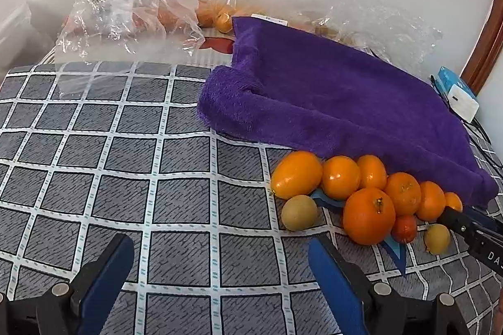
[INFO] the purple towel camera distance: 0.261 m
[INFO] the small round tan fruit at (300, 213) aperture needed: 0.026 m
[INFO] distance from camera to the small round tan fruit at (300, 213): 0.156 m
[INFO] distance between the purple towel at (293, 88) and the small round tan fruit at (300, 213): 0.160 m
